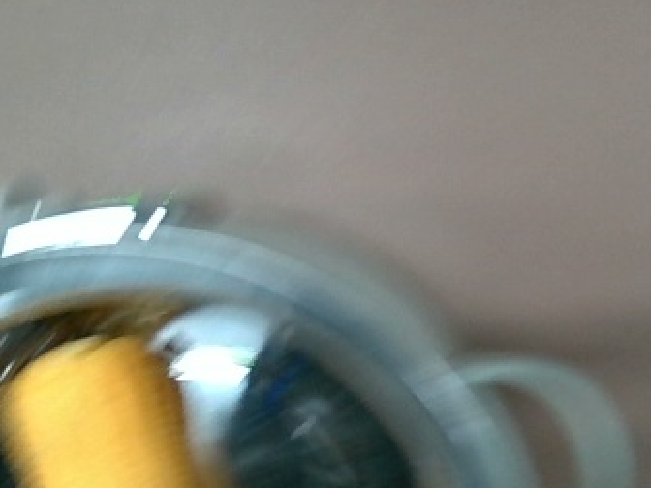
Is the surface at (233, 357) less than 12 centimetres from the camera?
Nope.
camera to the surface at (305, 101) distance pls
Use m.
~0.342 metres.
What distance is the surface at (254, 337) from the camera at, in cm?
~26.7 centimetres.
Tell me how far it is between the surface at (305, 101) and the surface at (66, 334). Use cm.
~14.5 centimetres.
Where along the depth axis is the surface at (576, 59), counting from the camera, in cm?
~33.0 centimetres.
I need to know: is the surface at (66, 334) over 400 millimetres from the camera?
Nope.
